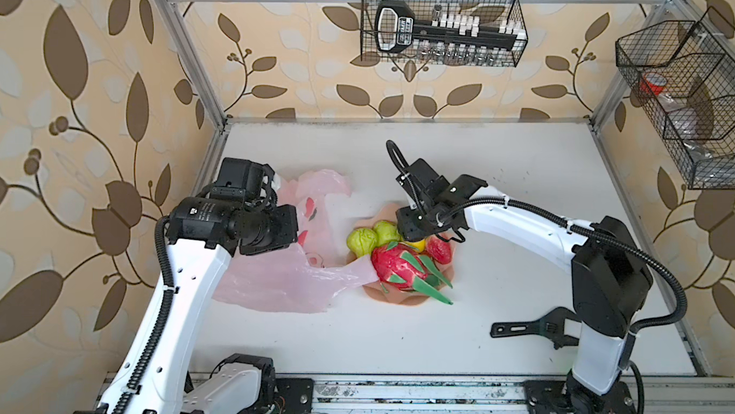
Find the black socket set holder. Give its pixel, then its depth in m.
(456, 38), 0.854 m
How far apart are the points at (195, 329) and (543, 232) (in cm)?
44.4
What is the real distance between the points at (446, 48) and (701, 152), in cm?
52.6
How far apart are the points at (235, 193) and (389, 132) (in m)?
0.707
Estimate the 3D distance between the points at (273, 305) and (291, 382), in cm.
15.2
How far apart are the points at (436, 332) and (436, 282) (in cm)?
11.4
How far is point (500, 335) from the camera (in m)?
0.838
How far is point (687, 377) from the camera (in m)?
0.786
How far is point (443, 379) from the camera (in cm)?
78.5
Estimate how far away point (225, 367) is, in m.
0.641
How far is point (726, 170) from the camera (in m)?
0.655
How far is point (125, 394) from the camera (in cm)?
38.1
